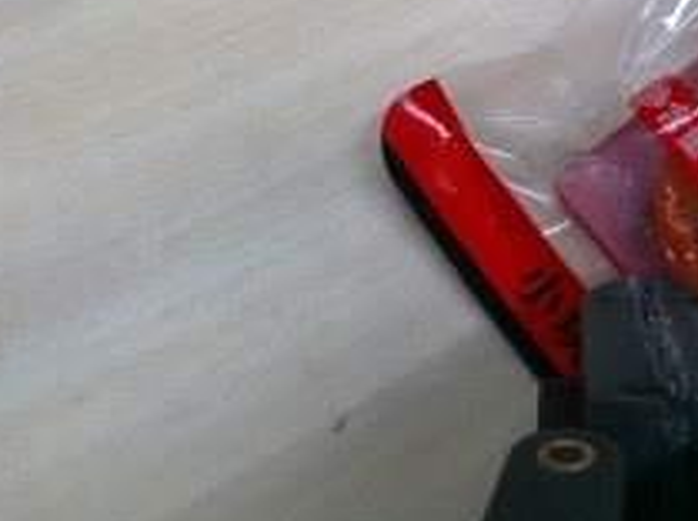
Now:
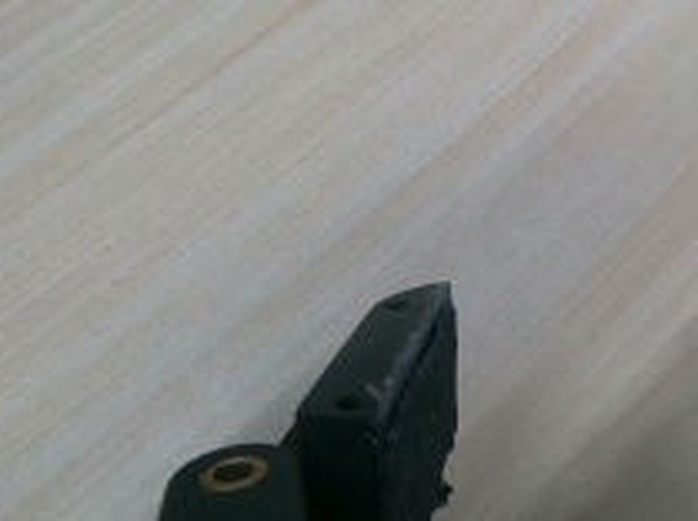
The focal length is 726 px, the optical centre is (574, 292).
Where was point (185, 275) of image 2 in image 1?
out of view
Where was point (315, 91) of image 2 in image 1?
out of view
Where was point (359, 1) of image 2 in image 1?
out of view
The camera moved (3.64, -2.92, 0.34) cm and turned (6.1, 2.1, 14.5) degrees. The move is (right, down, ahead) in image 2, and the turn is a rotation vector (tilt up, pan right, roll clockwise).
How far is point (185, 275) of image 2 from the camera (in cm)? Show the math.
In image 1: out of view, so can't triangulate
Depth ≈ 12.9 cm
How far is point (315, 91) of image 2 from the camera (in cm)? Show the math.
In image 1: out of view, so can't triangulate
Depth ≈ 14.6 cm
